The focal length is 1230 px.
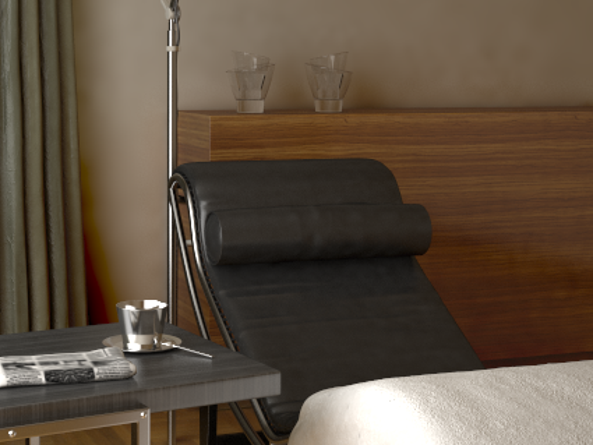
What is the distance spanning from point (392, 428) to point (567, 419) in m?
0.28

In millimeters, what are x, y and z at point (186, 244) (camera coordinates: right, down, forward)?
(-281, 56, 3126)

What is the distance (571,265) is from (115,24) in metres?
1.71

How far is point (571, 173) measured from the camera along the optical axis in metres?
4.15

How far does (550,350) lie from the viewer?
13.8ft

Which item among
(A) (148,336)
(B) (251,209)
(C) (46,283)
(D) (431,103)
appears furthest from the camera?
(D) (431,103)

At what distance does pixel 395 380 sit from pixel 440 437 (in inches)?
8.6

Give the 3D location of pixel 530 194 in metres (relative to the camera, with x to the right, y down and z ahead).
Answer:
(0.76, -0.09, 4.09)

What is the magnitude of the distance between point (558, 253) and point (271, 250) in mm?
1546

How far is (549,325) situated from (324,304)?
147 cm

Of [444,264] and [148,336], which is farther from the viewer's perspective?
[444,264]

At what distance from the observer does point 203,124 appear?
145 inches

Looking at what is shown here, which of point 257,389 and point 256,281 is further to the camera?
point 256,281

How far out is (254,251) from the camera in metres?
2.91

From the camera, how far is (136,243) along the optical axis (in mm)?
4043

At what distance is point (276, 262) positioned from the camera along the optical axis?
119 inches

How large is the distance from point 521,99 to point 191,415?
1744mm

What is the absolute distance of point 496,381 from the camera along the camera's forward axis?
7.04 ft

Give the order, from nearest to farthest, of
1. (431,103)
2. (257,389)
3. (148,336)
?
1. (257,389)
2. (148,336)
3. (431,103)

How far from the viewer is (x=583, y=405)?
2.10m

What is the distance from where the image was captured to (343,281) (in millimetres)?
3026

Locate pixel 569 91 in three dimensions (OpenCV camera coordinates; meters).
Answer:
(1.01, -0.49, 4.63)

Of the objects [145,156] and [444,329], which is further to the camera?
[145,156]
